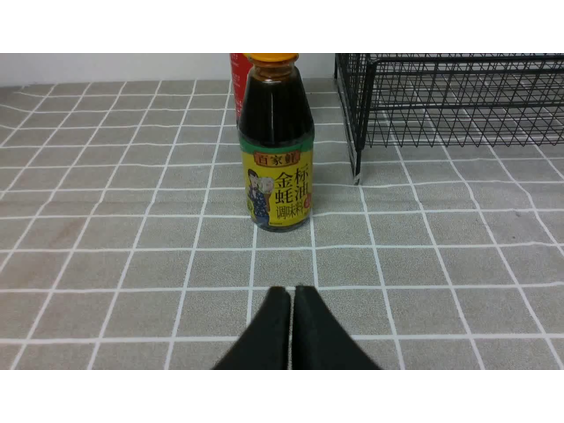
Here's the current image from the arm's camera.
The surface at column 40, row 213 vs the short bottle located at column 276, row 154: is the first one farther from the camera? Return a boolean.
True
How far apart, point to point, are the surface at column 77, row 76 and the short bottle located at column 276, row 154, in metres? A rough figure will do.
0.42 metres.
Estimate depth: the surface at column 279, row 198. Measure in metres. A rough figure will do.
0.31 metres.
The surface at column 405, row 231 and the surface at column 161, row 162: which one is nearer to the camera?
The surface at column 405, row 231.
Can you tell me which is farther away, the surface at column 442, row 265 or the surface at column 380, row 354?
The surface at column 442, row 265.
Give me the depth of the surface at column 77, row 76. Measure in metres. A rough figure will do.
0.55 metres.
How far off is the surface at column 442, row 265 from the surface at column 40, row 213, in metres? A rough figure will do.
0.34 metres.
